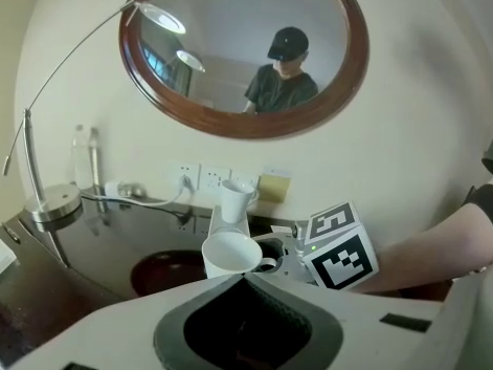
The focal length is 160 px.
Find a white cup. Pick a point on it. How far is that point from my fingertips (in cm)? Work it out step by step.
Where the fingertips would meet: at (251, 265), depth ~ 11.0 cm
White cup: at (239, 195), depth ~ 35.6 cm
Ahead = object depth - fingertip depth = 35.6 - 11.0 = 24.6 cm
Right of the fingertips ~ -1.2 cm
Down from the fingertips ~ -4.9 cm
Straight-line distance = sqrt(ahead**2 + right**2 + down**2) = sqrt(24.6**2 + (-1.2)**2 + (-4.9)**2) = 25.1 cm
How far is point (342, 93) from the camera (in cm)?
39.1
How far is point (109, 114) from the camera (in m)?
0.396
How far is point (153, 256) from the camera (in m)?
0.295
